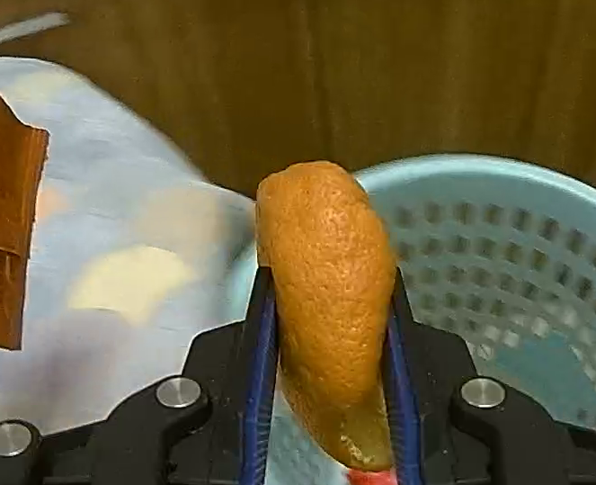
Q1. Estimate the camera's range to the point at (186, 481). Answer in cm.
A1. Close to 7 cm.

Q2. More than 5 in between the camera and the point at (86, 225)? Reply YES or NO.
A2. YES

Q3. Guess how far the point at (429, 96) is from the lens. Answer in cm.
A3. 59 cm or so.

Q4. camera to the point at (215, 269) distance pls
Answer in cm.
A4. Its depth is about 26 cm.

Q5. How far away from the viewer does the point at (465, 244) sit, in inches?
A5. Somewhere near 15 in.

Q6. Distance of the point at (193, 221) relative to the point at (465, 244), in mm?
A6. Estimated: 205 mm.

